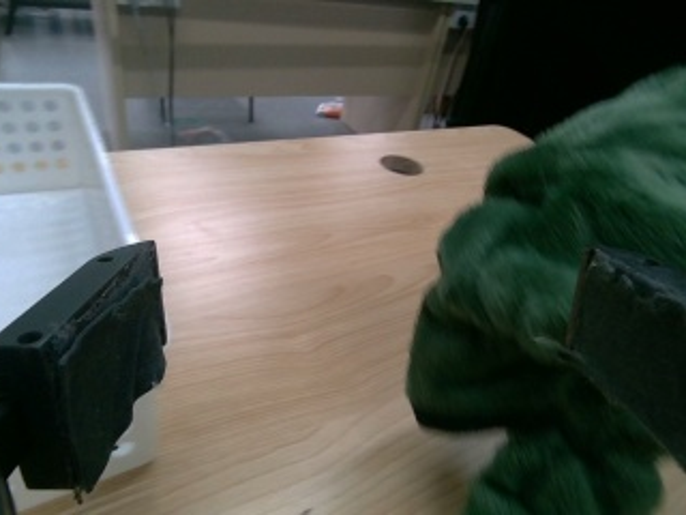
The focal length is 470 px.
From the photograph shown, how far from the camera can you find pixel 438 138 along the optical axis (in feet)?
2.037

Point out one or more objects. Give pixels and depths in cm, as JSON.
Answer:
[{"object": "cloth", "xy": [616, 215], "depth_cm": 14.0}]

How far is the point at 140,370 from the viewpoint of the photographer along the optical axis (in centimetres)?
8.3

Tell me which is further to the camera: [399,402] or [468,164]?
[468,164]

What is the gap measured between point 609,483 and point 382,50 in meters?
1.045

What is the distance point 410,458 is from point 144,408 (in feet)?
0.429

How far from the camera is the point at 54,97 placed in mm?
331

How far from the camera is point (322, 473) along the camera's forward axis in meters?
0.220

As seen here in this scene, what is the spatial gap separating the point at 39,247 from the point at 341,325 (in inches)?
8.38

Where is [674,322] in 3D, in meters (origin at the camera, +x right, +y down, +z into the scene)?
(0.050, 0.010, 0.073)

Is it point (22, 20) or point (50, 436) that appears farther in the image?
point (22, 20)

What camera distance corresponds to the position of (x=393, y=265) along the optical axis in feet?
1.210

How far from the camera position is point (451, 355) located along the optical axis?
0.177m

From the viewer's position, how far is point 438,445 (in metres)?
0.245

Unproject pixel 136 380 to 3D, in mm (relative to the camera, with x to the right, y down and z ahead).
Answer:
(-37, 22, 82)

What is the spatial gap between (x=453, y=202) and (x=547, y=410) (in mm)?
332

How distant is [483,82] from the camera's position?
3.012 ft

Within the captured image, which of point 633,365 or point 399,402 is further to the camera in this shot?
point 399,402
